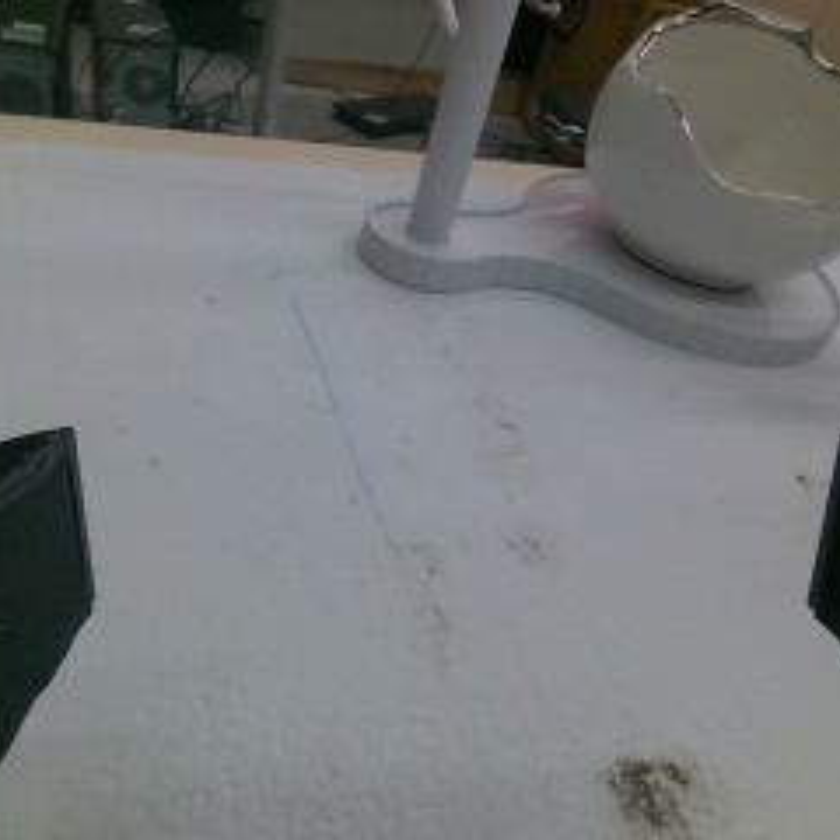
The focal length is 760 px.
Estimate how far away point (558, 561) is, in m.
0.225
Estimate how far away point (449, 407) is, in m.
0.270
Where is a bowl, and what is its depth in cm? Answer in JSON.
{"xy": [743, 148], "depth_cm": 39.4}
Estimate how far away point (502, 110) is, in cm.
261.7
